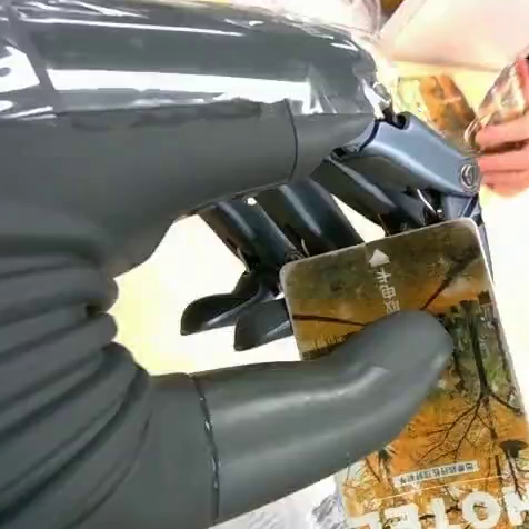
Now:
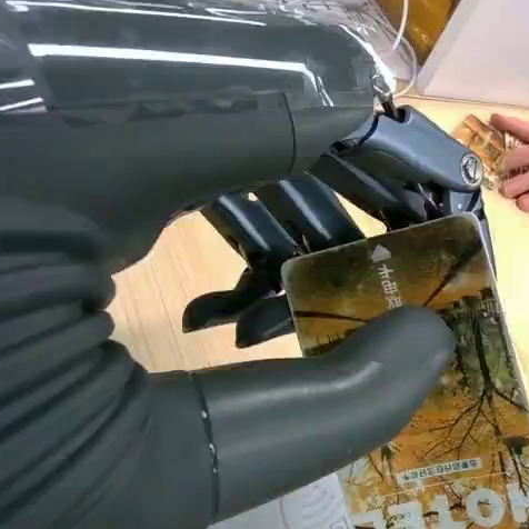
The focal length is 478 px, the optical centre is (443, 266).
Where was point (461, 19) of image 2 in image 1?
out of view
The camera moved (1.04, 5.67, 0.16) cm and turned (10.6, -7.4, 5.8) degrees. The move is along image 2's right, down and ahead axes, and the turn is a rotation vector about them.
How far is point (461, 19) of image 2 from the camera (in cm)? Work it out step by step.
Match in image 1: out of view, so can't triangulate
Estimated depth ≈ 40.8 cm
